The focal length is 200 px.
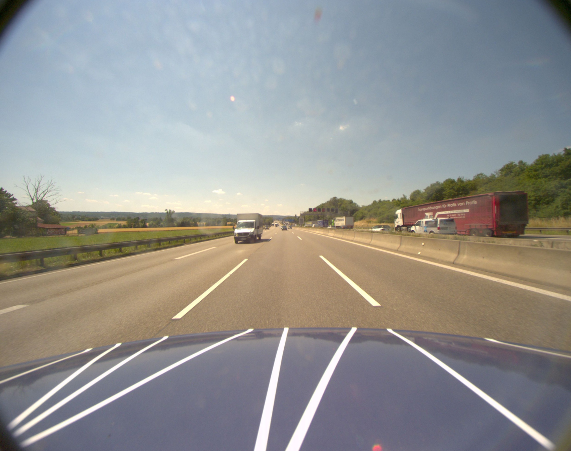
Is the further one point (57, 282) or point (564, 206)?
point (564, 206)

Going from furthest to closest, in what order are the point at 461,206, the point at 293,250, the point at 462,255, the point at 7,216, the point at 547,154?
the point at 7,216, the point at 547,154, the point at 461,206, the point at 293,250, the point at 462,255

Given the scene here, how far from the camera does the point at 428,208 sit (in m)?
25.9

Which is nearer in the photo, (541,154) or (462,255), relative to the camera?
(462,255)

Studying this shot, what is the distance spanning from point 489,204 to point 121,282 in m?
26.7

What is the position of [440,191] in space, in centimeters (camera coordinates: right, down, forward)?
(4515, -1065, 5886)

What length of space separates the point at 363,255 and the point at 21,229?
7260cm

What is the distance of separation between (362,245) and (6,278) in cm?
1709

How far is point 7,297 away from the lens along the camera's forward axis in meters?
5.38

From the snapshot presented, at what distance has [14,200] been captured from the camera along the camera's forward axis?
1848 inches

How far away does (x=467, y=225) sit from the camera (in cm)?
2034

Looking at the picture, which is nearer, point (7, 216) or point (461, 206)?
point (461, 206)

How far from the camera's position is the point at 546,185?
28.7 metres

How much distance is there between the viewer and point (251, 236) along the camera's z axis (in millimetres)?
18726

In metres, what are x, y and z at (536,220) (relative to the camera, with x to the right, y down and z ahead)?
(20.68, -0.57, 16.62)

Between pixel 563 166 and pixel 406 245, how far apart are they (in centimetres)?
3948

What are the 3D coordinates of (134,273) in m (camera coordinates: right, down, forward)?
(-5.97, 1.79, 7.85)

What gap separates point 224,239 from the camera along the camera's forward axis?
2616 cm

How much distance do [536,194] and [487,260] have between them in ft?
61.4

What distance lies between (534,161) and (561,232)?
21.1 m

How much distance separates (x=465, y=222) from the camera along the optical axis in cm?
2061

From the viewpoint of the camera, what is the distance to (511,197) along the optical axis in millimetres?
16638

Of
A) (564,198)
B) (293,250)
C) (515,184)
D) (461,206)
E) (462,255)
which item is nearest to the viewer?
(462,255)
